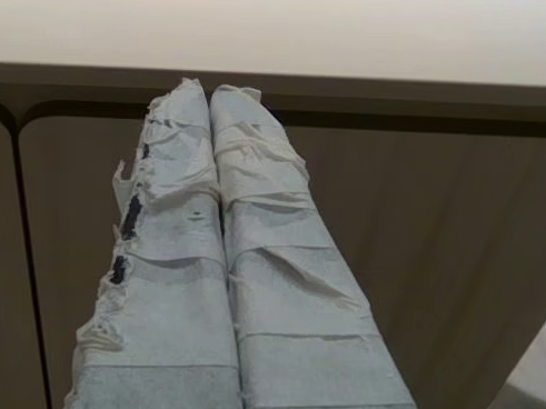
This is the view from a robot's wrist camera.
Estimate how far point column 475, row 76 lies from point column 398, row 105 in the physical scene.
0.046 metres
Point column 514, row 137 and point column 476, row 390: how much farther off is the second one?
0.222 metres
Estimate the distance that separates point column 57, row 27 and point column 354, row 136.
0.198 metres
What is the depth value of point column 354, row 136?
0.466 metres
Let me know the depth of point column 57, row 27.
0.433 metres
